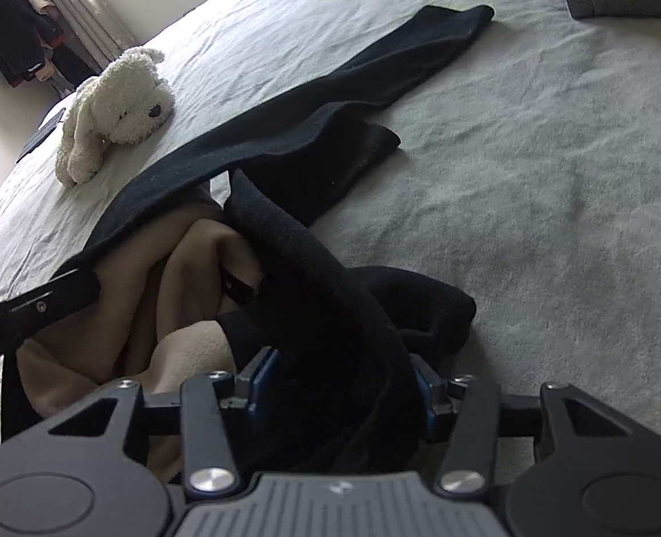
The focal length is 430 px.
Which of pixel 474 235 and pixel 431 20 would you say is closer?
pixel 474 235

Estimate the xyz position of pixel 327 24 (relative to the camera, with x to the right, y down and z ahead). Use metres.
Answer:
(-0.005, -0.307, 0.477)

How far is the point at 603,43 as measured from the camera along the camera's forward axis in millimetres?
234

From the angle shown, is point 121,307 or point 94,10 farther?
point 94,10

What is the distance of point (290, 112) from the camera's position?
0.308 m

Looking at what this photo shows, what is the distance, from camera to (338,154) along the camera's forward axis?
0.269 m

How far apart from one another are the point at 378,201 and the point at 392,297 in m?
0.096

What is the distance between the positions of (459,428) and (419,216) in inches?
6.21

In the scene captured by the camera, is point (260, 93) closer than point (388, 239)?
No

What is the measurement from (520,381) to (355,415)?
0.210ft

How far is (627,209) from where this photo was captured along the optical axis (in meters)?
0.161

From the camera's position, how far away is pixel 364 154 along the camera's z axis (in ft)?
0.851

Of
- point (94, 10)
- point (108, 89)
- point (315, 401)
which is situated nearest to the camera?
point (315, 401)

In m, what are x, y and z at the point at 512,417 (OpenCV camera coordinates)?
(0.040, 0.033, 0.084)

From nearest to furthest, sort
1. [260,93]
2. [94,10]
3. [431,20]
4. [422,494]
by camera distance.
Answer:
[422,494]
[431,20]
[260,93]
[94,10]

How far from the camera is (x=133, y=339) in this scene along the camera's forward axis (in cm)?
16.6

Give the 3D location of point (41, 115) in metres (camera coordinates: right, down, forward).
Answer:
(-1.805, -0.934, 2.079)

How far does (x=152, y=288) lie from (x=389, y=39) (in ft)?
1.050

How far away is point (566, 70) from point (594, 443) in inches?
10.52

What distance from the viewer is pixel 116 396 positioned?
0.080m

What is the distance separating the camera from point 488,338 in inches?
6.42

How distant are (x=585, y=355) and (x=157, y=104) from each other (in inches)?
23.05

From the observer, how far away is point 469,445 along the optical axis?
67mm
